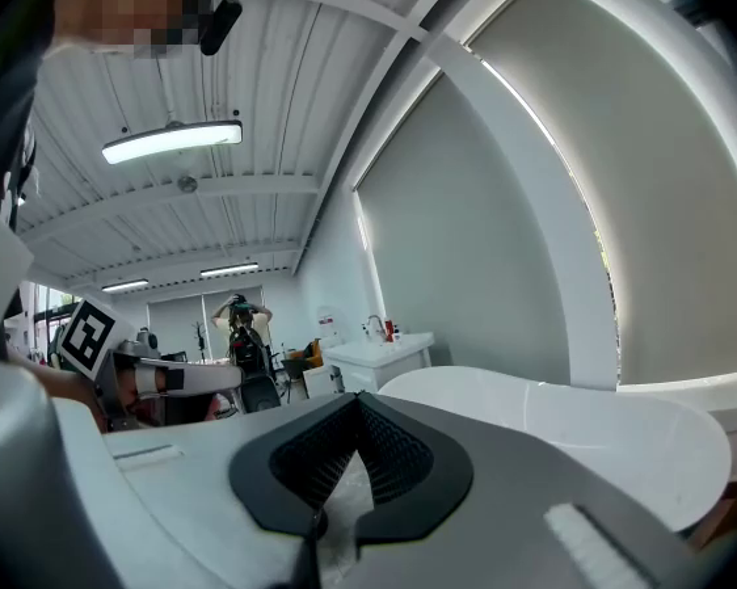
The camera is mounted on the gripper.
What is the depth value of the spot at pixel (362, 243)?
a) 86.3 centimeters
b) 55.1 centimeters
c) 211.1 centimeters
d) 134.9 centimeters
c) 211.1 centimeters
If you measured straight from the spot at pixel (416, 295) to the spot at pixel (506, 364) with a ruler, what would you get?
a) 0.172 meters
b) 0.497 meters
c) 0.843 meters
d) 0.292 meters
c) 0.843 meters
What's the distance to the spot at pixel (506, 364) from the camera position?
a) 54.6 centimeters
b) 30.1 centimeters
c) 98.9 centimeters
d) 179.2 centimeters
c) 98.9 centimeters
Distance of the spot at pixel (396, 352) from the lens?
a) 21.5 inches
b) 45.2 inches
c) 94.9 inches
b) 45.2 inches
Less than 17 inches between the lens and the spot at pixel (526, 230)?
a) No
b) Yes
a) No
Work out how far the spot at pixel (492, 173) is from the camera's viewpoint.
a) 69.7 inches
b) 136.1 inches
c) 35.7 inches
c) 35.7 inches
